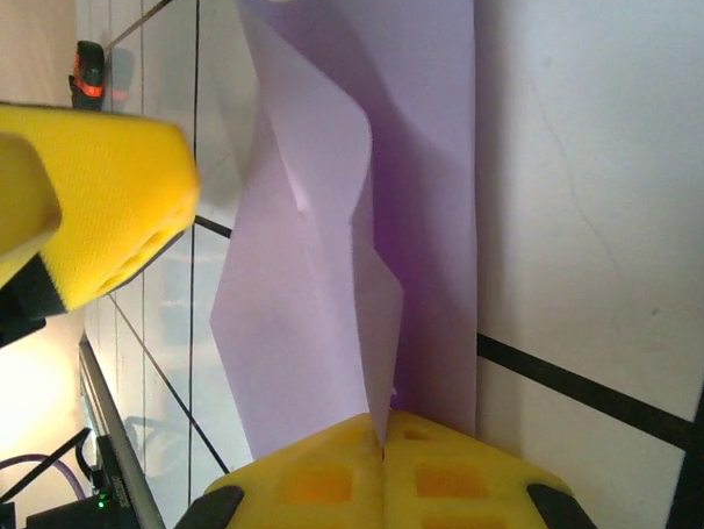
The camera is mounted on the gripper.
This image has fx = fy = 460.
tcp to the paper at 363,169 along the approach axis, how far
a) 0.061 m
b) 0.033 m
b
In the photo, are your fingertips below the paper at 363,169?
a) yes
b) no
a
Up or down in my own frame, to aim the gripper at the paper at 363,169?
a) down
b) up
b
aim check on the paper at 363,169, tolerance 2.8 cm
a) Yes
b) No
b
